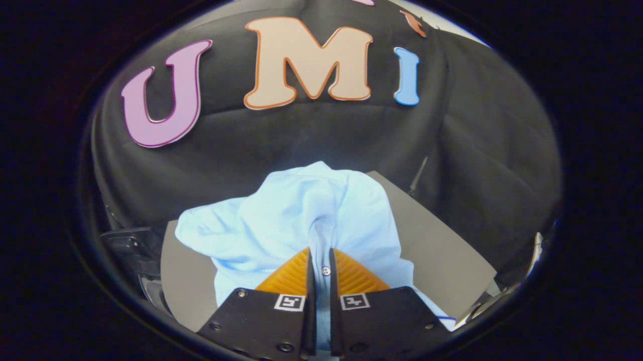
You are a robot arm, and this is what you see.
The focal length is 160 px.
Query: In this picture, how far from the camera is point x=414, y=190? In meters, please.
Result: about 1.030 meters
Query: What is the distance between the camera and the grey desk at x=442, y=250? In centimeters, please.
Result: about 15.4 centimeters
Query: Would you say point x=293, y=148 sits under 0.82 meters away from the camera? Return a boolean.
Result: true
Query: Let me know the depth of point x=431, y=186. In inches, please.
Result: about 35.8 inches
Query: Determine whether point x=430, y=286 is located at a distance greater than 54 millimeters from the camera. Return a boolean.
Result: true
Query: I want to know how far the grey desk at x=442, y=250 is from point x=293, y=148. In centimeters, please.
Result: about 41.5 centimeters
